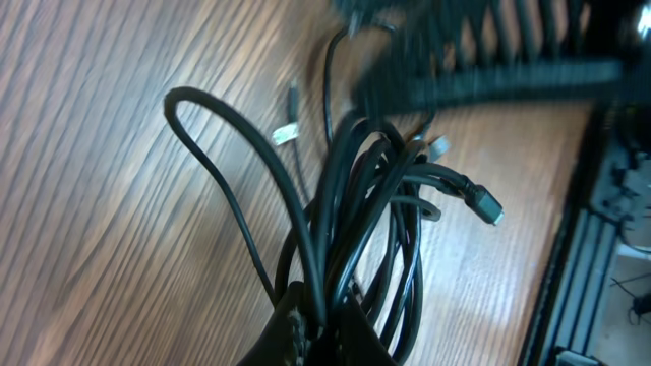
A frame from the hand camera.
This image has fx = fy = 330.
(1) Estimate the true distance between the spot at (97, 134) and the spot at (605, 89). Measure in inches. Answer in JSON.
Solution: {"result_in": 9.9}
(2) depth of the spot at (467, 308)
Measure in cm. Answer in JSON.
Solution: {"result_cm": 29.3}
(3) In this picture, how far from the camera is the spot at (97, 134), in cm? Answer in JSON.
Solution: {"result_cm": 20.9}
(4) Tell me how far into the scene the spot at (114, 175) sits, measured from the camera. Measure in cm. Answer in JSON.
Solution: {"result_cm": 21.2}
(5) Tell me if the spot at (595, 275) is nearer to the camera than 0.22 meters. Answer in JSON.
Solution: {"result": false}
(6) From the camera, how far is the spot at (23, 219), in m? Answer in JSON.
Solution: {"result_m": 0.197}
